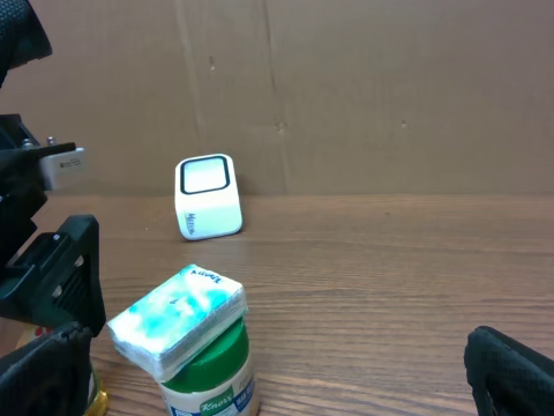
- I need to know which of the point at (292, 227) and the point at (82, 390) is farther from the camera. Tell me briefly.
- I'd go with the point at (292, 227).
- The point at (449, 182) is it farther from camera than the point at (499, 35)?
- Yes
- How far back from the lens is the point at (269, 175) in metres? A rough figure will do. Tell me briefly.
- Depth: 0.66 m.
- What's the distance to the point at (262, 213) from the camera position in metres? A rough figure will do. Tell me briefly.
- Depth: 0.60 m.
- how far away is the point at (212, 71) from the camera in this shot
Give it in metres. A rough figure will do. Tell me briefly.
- 0.60 m.
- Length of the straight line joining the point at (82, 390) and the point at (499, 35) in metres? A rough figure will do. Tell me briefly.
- Estimated: 0.58 m.
